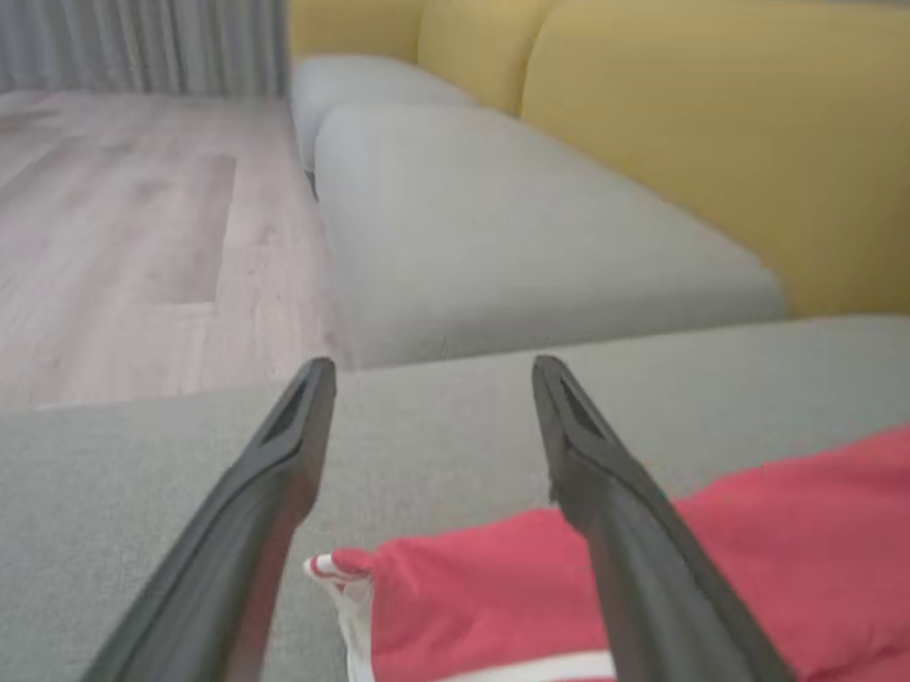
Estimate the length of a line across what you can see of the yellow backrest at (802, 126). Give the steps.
True span ≈ 44.1 cm
Opposite edges: (787, 293), (814, 1)
Span in the image = √((814 − 787)² + (293 − 1)²) = 293 px
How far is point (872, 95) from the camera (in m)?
0.606
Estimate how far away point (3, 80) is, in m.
2.765
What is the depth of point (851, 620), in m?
0.208
